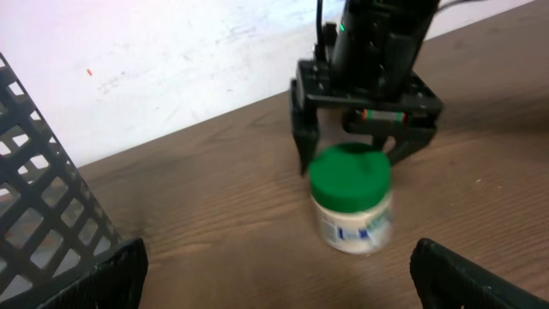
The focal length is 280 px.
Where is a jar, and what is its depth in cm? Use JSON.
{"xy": [349, 170], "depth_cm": 23.3}
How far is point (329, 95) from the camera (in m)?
0.197
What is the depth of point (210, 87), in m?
0.572
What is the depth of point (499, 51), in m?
0.503
